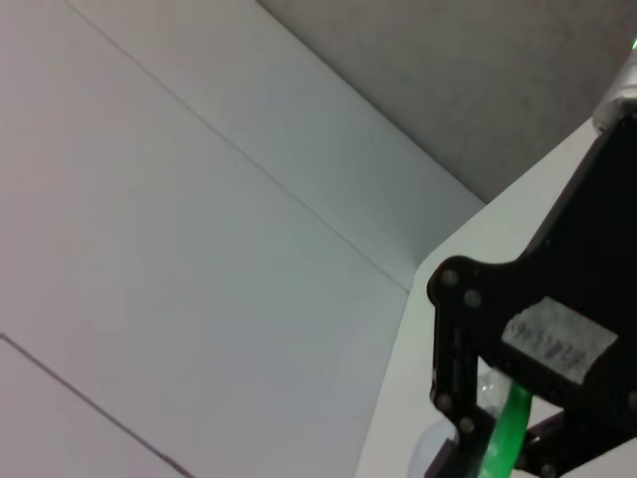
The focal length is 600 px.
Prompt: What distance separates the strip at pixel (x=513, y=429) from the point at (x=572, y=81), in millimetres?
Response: 859 mm

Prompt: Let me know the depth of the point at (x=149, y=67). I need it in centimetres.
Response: 75.6 cm

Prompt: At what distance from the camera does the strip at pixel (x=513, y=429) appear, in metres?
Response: 0.183 m

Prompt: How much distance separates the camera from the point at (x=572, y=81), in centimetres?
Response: 91.7 cm

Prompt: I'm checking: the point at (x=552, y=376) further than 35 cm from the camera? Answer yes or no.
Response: No

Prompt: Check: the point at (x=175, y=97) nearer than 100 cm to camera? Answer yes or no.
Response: Yes

